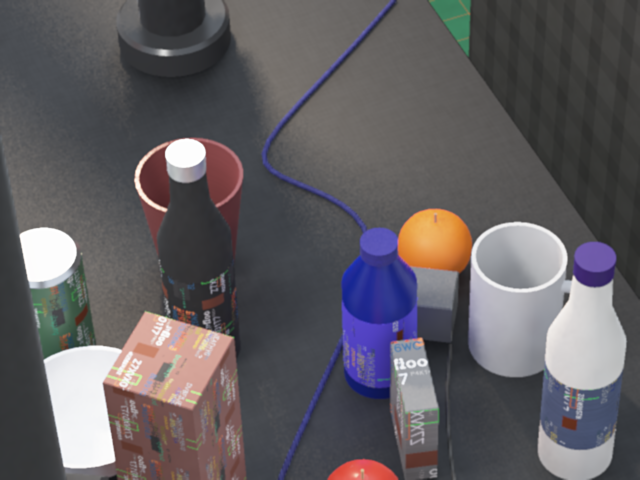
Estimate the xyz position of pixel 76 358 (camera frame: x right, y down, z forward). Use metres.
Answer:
(-0.200, 0.097, 1.679)

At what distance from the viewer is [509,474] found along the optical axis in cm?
164.1

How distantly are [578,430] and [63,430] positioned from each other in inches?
16.59

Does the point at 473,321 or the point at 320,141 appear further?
the point at 320,141

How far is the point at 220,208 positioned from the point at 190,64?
0.299 m

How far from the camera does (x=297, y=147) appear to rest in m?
1.906

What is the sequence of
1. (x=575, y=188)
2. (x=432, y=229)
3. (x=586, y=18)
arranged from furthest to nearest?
1. (x=575, y=188)
2. (x=586, y=18)
3. (x=432, y=229)

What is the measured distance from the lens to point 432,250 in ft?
5.720

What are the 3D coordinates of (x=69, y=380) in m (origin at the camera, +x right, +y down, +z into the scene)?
(-0.207, 0.116, 1.685)

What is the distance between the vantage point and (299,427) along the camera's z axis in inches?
65.92

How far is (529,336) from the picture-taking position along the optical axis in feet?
5.489

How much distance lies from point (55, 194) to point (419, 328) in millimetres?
375

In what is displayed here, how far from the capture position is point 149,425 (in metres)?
1.477

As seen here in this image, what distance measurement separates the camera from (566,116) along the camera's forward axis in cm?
229.1

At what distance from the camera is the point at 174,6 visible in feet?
6.360

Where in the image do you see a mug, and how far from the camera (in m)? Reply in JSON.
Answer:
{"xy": [515, 313], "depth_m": 1.651}

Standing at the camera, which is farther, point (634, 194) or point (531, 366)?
point (634, 194)

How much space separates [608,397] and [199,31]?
0.617m
